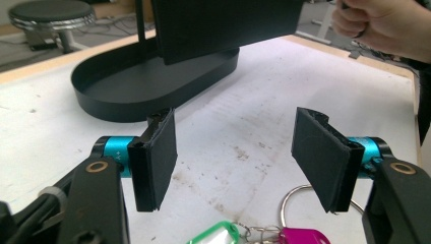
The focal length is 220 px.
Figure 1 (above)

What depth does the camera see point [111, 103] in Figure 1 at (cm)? 25.0 cm.
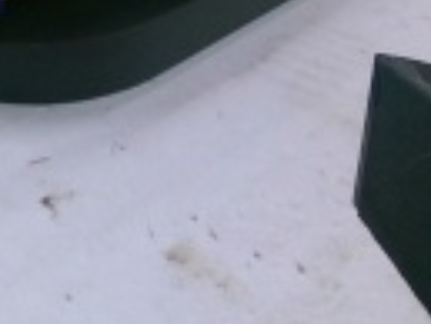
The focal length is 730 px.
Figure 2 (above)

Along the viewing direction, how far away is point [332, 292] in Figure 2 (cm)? 24.0 cm.
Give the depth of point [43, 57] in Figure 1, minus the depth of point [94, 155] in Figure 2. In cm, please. 139.3 cm.
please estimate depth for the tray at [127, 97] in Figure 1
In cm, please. 31.1 cm.
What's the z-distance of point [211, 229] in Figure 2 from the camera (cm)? 25.6 cm.
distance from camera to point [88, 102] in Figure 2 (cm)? 30.5 cm.
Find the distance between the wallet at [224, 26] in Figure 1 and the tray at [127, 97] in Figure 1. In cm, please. 16.5 cm.
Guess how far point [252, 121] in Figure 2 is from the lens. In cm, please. 30.5 cm.
